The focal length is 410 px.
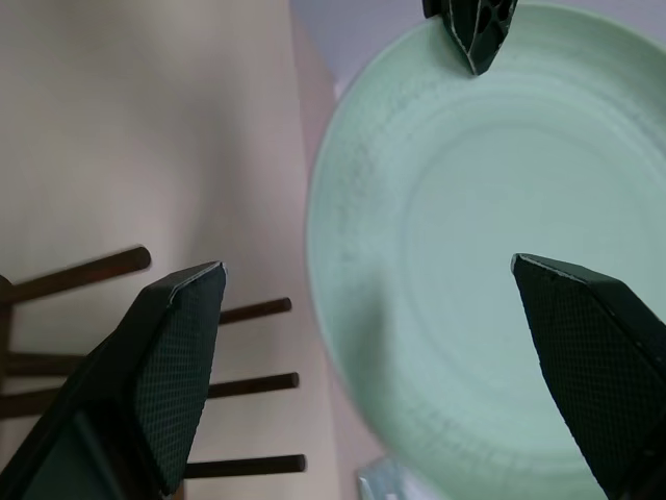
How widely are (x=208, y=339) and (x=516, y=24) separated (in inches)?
6.77

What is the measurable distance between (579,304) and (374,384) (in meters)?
0.075

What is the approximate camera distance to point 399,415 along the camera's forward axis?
5.29 inches

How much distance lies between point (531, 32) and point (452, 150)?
60mm

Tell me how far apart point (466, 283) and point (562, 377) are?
7.7cm

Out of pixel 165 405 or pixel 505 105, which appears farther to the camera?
pixel 505 105

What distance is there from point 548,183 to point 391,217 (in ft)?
0.243

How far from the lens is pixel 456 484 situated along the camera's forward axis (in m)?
0.130

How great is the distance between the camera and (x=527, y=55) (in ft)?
0.578

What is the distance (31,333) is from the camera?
0.192 metres

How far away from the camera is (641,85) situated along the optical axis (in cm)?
18.1

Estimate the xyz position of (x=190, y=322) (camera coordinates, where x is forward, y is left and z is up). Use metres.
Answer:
(0.077, 0.026, -0.014)

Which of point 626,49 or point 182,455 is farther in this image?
point 626,49

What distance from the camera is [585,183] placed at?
0.180 m

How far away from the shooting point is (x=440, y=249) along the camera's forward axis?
16.0 cm

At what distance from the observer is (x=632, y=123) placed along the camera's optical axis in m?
0.183

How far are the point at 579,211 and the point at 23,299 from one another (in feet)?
0.782

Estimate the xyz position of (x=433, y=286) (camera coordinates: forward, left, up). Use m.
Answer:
(0.156, -0.040, -0.014)

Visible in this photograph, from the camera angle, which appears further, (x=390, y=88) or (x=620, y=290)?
(x=390, y=88)

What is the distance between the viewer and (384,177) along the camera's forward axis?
6.46 inches

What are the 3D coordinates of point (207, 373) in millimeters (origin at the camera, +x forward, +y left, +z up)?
(87, 26, -26)
